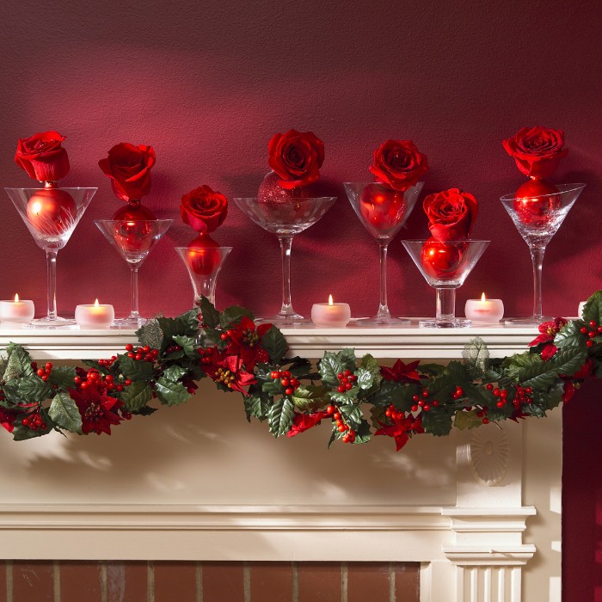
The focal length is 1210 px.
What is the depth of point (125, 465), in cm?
168.7
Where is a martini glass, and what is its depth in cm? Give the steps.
Pixel: (539, 232)
Edges: (525, 323), (556, 186)
Span in pixels = sqrt((556 - 525)^2 + (323 - 186)^2) = 140 px
Physical span: about 18.6 cm
Distance = focal length * physical span / span in pixels = 1210 * 18.6 / 140 = 160.8 cm
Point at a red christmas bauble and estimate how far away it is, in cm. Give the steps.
Pixel: (281, 199)
Edges: (259, 189), (304, 211)
Span in pixels = sqrt((304 - 259)^2 + (211 - 189)^2) = 50 px
Physical span: about 6.5 cm
Distance = focal length * physical span / span in pixels = 1210 * 6.5 / 50 = 157.3 cm
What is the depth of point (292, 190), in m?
1.599
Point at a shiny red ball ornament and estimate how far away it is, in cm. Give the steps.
Pixel: (52, 211)
Edges: (27, 206), (76, 217)
Span in pixels = sqrt((76 - 27)^2 + (217 - 206)^2) = 50 px
Physical span: about 6.7 cm
Distance = focal length * physical span / span in pixels = 1210 * 6.7 / 50 = 162.1 cm
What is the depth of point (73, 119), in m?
1.677
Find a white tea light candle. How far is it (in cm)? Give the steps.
Pixel: (331, 314)
Edges: (311, 313), (350, 314)
Span in pixels = sqrt((350 - 311)^2 + (314 - 313)^2) = 39 px
Physical span: about 5.0 cm
Distance = focal length * physical span / span in pixels = 1210 * 5.0 / 39 = 155.1 cm
